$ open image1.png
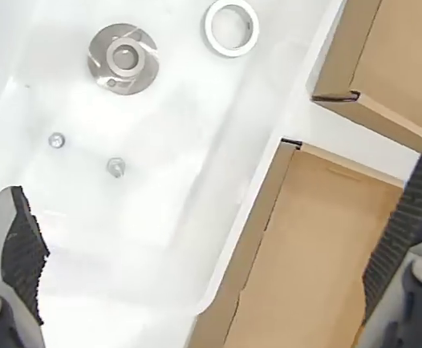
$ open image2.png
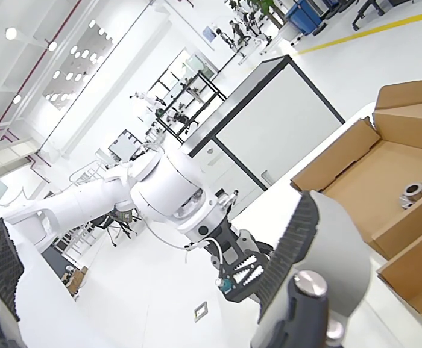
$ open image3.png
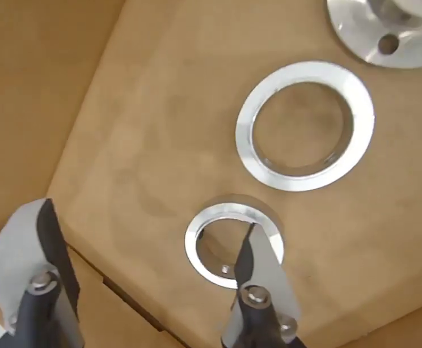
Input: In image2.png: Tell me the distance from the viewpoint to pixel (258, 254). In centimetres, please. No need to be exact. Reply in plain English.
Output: Estimated at 36 cm.
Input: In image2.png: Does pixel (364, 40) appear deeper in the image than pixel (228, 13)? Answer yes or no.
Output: No.
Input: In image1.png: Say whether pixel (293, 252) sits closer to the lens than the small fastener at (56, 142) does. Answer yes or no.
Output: No.
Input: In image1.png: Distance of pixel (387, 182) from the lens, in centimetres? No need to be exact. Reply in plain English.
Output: About 34 cm from the camera.
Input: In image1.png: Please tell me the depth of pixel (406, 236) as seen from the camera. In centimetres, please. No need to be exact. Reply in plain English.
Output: Approximately 9 cm.
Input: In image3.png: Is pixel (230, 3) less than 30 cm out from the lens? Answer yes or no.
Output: Yes.
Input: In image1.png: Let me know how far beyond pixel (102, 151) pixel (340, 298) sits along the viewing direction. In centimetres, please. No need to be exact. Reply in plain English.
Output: Roughly 10 cm.
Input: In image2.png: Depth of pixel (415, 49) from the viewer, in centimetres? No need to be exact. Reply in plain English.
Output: Approximately 251 cm.
